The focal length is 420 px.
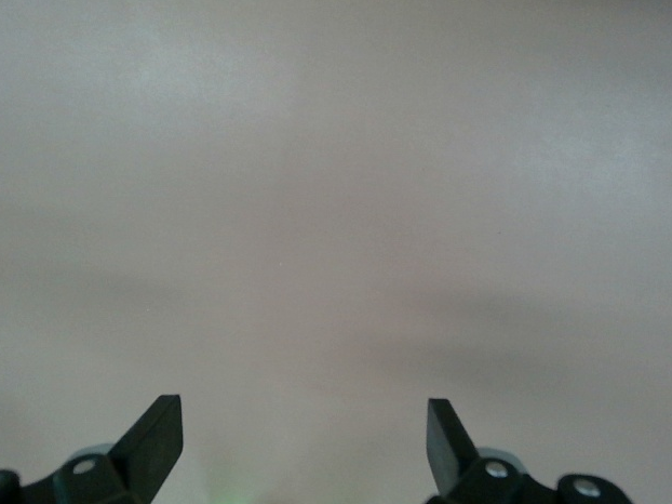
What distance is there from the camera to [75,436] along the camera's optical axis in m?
0.61

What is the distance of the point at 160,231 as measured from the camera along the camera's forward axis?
55.3 cm

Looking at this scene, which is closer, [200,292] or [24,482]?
[200,292]

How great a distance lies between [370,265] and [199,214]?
0.768 ft

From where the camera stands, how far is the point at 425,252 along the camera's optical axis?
55.2 centimetres

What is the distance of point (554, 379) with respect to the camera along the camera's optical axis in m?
0.58

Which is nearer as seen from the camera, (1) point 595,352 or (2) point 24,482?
(1) point 595,352

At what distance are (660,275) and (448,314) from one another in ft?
0.93

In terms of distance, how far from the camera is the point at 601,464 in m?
0.60

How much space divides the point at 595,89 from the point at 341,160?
1.057ft

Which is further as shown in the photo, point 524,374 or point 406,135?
point 524,374

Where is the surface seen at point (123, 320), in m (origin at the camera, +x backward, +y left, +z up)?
(-0.578, 0.296, -0.095)

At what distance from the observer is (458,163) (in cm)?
52.9

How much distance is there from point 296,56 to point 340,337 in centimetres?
36.7

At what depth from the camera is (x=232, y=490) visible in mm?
630

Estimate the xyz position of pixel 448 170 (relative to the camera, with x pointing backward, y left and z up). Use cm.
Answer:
(-53.1, -14.3, 10.4)

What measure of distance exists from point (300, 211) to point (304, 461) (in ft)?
1.22

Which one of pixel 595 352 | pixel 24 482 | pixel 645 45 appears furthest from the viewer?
pixel 24 482

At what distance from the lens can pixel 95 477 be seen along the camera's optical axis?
106 millimetres

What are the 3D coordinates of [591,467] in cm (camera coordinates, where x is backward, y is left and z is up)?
(-60.5, -37.4, -31.6)

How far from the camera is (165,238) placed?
55.4 cm

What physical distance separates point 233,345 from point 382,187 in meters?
0.30

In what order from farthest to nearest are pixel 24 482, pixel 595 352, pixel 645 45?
pixel 24 482
pixel 595 352
pixel 645 45
